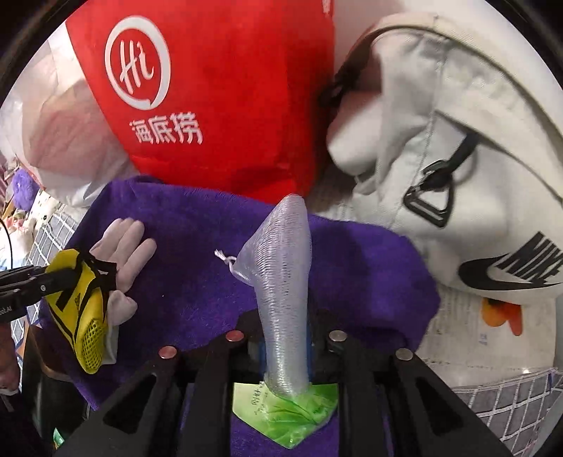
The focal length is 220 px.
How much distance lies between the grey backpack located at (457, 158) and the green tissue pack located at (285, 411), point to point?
174 millimeters.
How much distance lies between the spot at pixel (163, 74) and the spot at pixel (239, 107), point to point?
63 millimeters.
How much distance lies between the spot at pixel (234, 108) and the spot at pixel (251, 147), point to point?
30 millimeters.
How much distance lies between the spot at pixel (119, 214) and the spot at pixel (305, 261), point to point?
230 millimeters.
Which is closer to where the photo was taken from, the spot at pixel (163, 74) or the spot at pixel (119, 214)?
The spot at pixel (163, 74).
